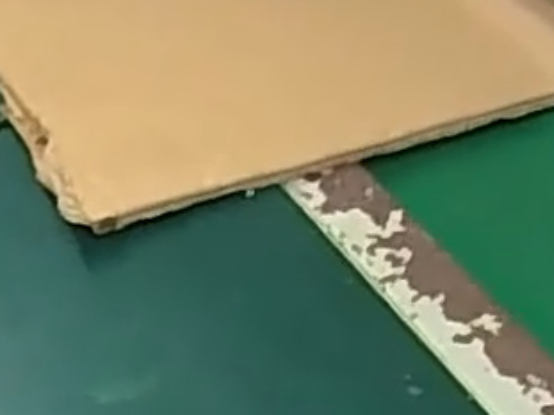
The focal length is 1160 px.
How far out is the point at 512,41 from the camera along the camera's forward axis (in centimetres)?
61.9

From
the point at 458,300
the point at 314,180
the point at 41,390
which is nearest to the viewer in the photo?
the point at 41,390

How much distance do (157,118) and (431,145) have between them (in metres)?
0.14

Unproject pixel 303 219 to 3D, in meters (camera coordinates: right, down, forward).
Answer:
(0.013, 0.006, 0.536)

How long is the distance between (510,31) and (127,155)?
0.22m

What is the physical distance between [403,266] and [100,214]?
0.435 feet

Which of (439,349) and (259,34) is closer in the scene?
(439,349)

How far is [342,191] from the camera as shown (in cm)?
55.0

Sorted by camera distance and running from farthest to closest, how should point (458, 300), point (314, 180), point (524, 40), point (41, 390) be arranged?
1. point (524, 40)
2. point (314, 180)
3. point (458, 300)
4. point (41, 390)

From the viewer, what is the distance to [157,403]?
1.453 ft

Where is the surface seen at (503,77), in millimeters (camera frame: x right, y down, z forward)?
(118, -68, 605)

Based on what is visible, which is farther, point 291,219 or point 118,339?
point 291,219

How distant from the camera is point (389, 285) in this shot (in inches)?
19.82

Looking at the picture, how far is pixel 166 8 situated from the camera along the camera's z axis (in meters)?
0.67

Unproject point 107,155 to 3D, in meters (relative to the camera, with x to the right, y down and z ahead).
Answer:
(-0.076, -0.023, 0.547)

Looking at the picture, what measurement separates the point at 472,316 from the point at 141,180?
0.521 ft

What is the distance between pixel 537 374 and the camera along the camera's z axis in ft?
1.50

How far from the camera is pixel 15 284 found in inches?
19.47

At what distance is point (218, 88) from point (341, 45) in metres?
0.08

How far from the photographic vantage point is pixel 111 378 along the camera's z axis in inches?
17.72

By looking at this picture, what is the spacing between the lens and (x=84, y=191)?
0.52 metres

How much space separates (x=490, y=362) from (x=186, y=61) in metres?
0.25

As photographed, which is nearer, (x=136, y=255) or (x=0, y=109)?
(x=136, y=255)
